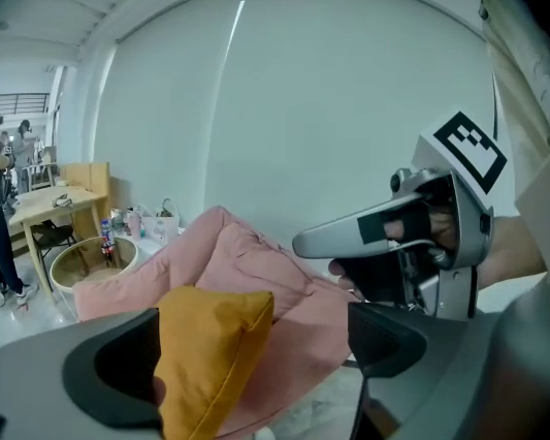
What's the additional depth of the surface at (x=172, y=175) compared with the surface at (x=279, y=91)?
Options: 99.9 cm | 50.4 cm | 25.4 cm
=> 25.4 cm
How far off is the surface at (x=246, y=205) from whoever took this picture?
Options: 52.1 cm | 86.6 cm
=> 86.6 cm
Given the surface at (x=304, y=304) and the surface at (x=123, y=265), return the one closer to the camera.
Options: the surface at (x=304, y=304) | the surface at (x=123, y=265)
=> the surface at (x=304, y=304)
